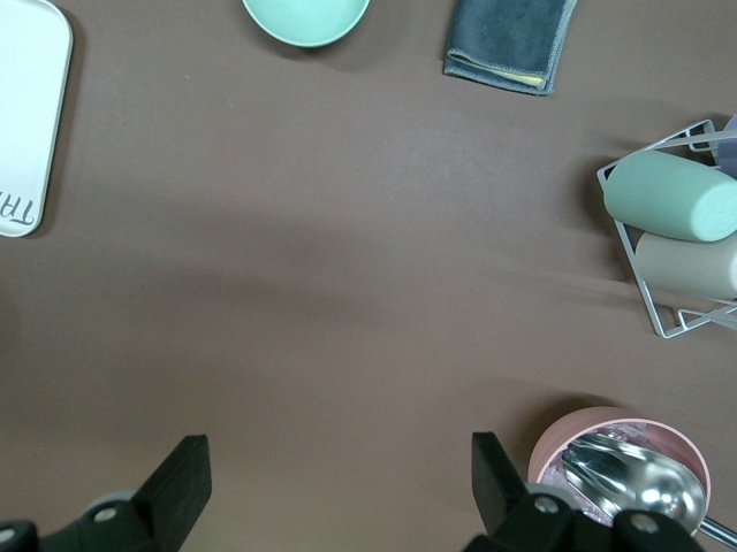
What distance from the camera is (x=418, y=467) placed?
59.1 cm

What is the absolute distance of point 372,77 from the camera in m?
0.498

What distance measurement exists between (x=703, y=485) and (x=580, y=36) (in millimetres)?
525

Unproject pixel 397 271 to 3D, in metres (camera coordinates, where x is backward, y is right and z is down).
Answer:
(-0.540, 0.032, -0.007)

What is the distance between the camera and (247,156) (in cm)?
51.5

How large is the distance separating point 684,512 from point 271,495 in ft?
1.651

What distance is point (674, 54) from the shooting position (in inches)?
19.30

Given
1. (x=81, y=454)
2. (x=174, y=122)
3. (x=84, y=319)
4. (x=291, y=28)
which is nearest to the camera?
(x=291, y=28)

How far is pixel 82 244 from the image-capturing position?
1.754 feet

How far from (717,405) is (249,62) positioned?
71.6cm

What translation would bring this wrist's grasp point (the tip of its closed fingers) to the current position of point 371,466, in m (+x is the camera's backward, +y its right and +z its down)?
(-0.428, 0.011, 0.191)

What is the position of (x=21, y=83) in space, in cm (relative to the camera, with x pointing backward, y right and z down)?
(-49.7, -39.3, -21.9)

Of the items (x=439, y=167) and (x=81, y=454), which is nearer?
(x=439, y=167)

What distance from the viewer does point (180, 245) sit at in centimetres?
53.5

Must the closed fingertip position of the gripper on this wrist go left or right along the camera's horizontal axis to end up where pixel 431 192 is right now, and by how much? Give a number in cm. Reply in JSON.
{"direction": "right", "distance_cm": 8.1}

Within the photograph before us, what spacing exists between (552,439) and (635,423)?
10.9 centimetres

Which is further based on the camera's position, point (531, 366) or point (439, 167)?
point (531, 366)

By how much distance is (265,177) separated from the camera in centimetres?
51.9

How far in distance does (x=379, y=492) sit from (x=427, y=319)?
251 millimetres

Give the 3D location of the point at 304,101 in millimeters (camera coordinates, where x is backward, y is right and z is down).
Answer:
(-503, -76, -200)

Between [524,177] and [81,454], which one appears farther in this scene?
[81,454]

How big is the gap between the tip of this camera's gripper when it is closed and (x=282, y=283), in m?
0.395

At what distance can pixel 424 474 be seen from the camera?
59.3cm

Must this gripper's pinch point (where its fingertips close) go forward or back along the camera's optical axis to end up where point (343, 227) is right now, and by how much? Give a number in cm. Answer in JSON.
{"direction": "forward", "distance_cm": 36.6}

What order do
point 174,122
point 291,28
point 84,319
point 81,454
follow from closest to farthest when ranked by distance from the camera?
point 291,28, point 174,122, point 84,319, point 81,454

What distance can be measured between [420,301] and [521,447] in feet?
0.792

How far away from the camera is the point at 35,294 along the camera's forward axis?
1.793 ft
